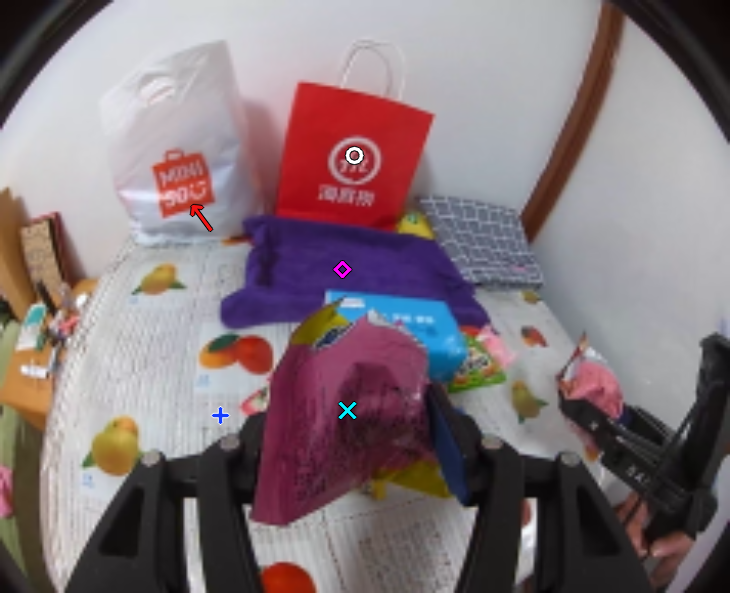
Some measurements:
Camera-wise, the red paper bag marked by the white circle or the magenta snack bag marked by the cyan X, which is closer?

the magenta snack bag

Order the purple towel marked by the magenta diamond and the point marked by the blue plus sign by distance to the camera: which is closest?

the point marked by the blue plus sign

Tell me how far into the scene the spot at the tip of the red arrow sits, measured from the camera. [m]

0.342 meters

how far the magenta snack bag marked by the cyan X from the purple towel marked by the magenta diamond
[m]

0.365 meters

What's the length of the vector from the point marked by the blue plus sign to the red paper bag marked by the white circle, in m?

0.406 meters

